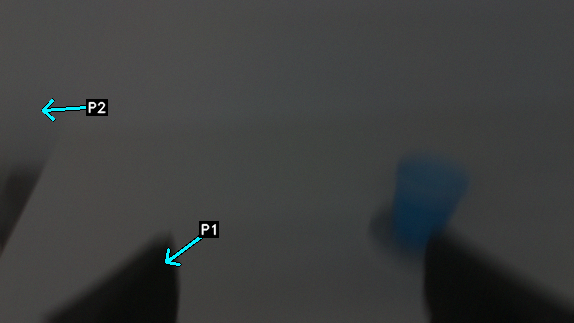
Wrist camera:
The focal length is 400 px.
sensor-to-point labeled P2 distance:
21.5 inches
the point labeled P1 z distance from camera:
4.3 inches
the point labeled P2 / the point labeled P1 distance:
21.2 inches
